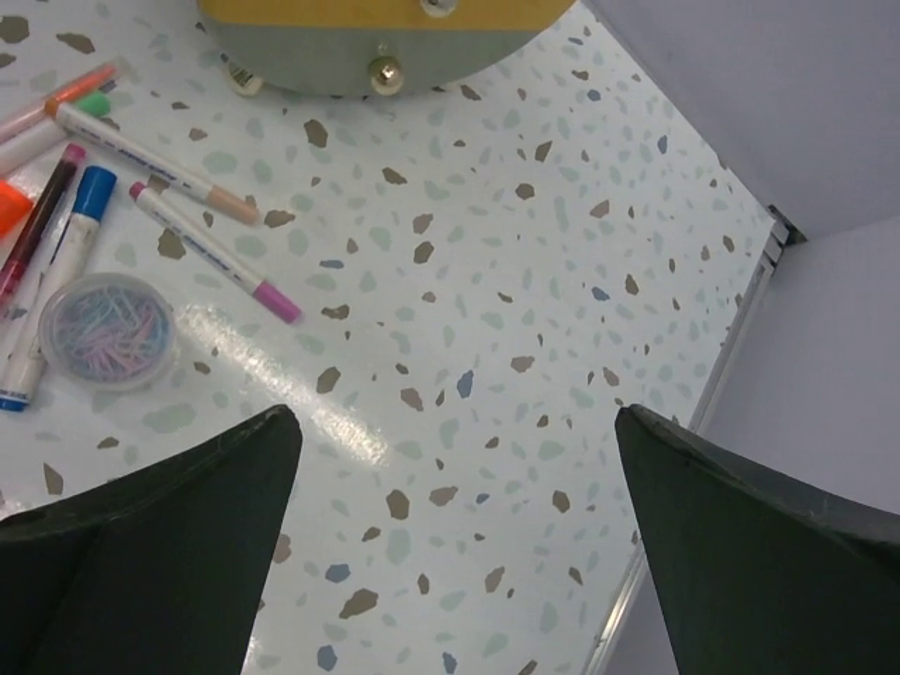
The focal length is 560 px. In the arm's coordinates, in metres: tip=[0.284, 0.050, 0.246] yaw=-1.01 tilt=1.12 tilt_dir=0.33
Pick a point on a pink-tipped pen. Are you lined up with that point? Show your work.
Pink-tipped pen: pixel (211, 251)
Spot straight below the gripper: (302, 436)
Offset right in the picture ≈ -0.065 m
Offset up in the picture ≈ 0.111 m
Picture right, in the arm's axes = (cos(yaw), sin(yaw)) = (cos(-1.01), sin(-1.01)) = (0.532, -0.847)
Picture up, in the arm's axes = (-sin(yaw), cos(yaw)) = (0.847, 0.532)
Move = offset right × picture right + offset up × picture up = -0.065 × (0.532, -0.847) + 0.111 × (0.847, 0.532) = (0.059, 0.114) m
Target = tip + move = (0.284, 0.050) + (0.059, 0.114) = (0.343, 0.164) m
Length of the move = √(0.059² + 0.114²) = 0.128 m
Lined up (within 0.02 m)? 0.128 ≥ 0.02, so no
